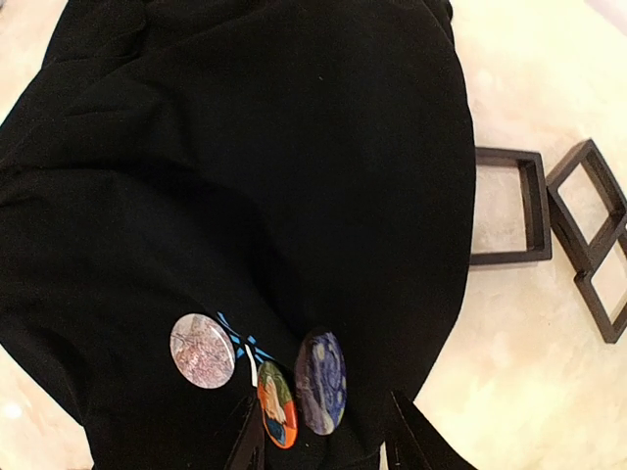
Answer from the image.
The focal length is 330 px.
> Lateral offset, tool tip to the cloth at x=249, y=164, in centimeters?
Left 3.7 centimeters.
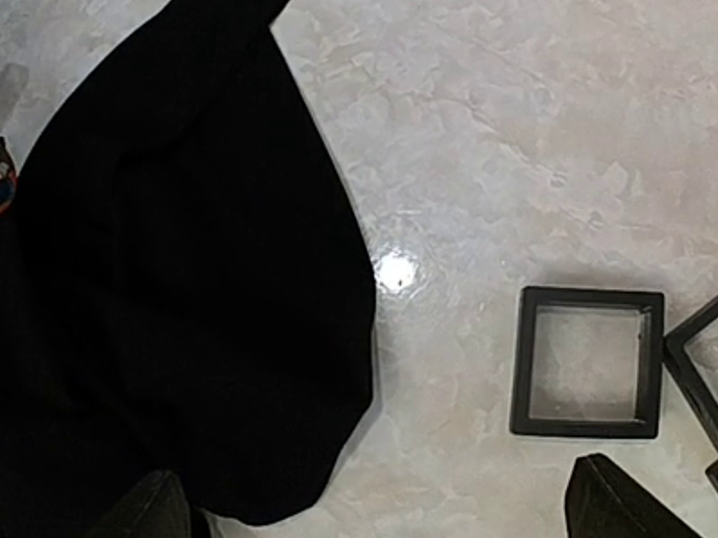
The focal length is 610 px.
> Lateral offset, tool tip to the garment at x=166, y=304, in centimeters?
Left 9.9 centimeters.
